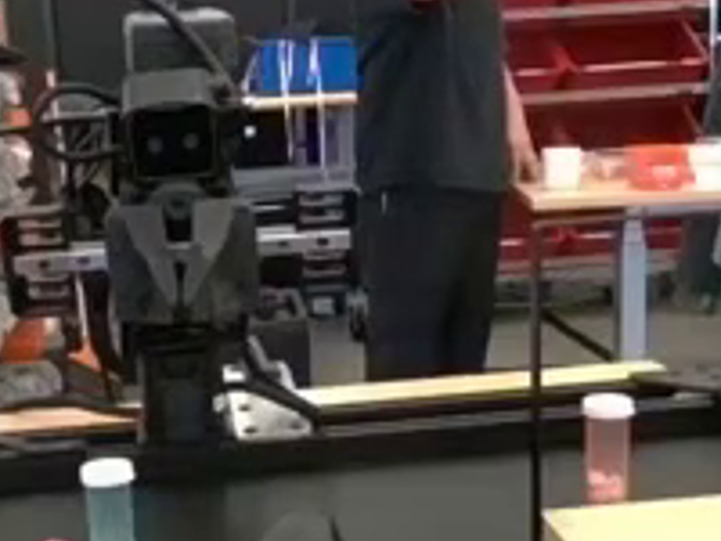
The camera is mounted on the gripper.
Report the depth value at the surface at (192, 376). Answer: 743 mm
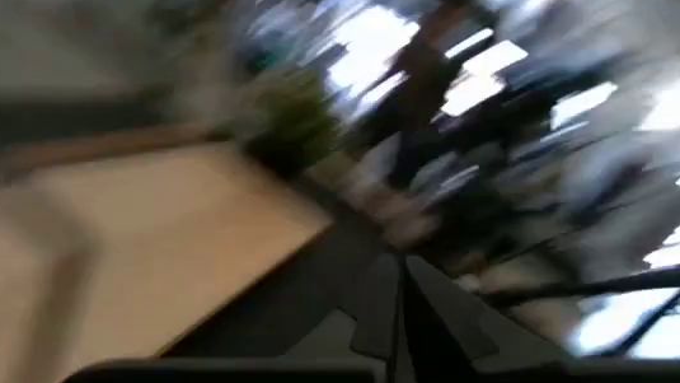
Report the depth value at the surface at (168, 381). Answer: 35 mm
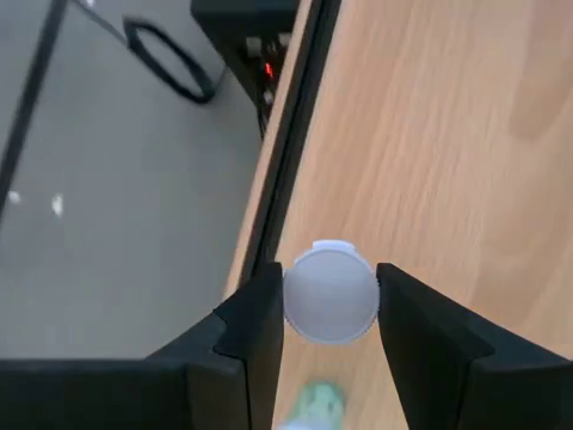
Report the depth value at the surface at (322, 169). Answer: 190 mm
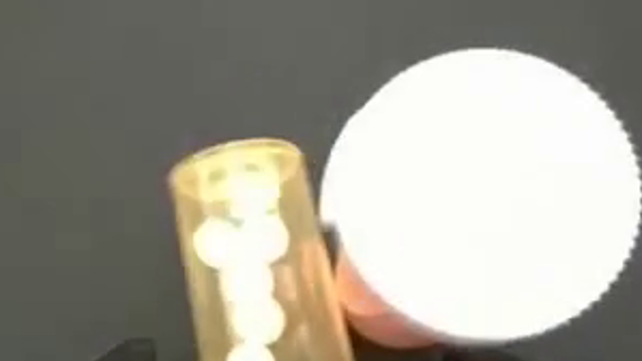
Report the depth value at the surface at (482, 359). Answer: 96 mm
